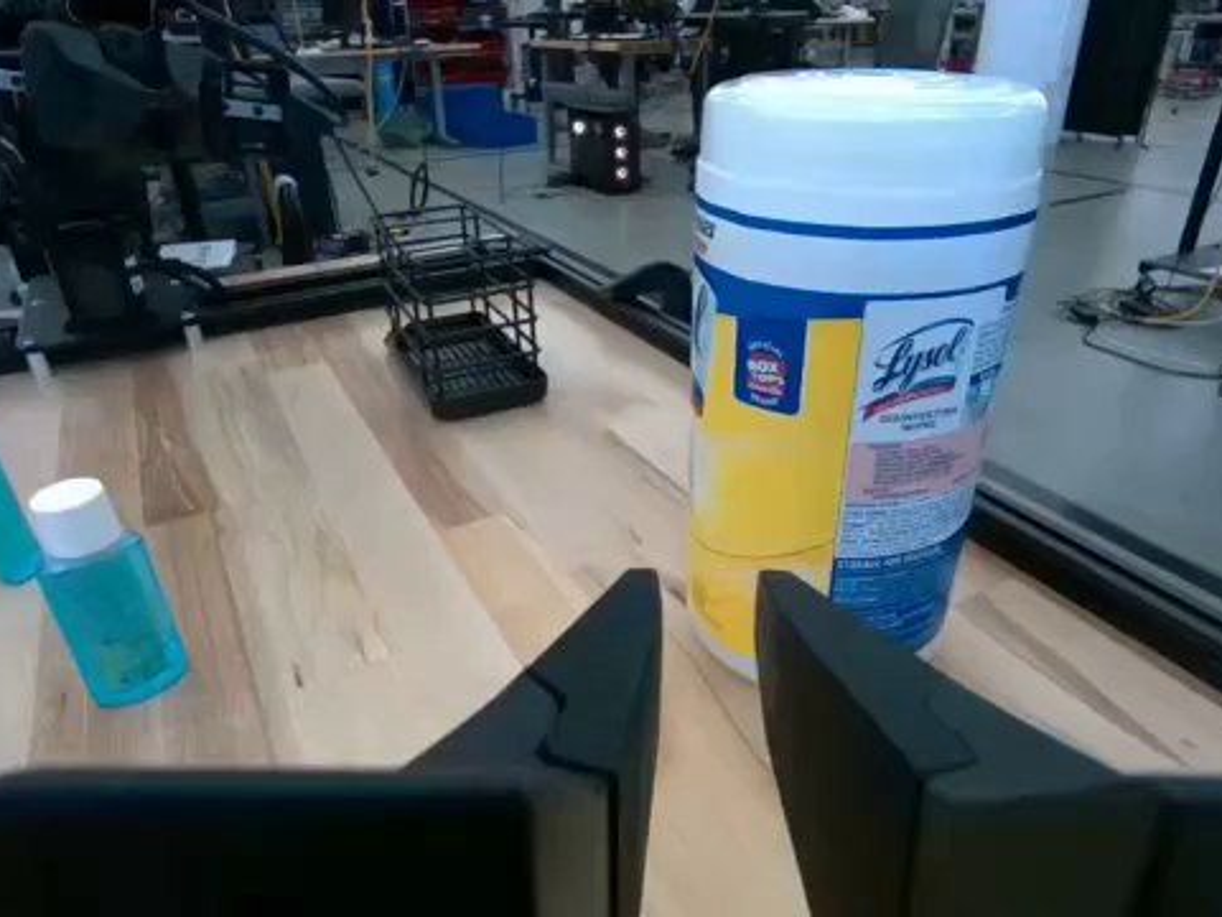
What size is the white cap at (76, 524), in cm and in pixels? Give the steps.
Physical size ≈ 2.7 cm
Edge pixels: (56, 484), (90, 553)
Apparent size = √((90 − 56)² + (553 − 484)²) = 77 px
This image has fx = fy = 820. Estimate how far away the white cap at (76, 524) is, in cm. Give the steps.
Depth = focal length × physical size ÷ apparent size = 820 × 2.7 ÷ 77 = 28.8 cm
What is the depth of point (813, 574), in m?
0.287
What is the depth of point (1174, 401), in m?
2.575
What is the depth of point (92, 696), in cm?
32.2
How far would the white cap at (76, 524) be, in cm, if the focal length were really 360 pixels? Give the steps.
Depth = focal length × physical size ÷ apparent size = 360 × 2.7 ÷ 77 = 12.6 cm
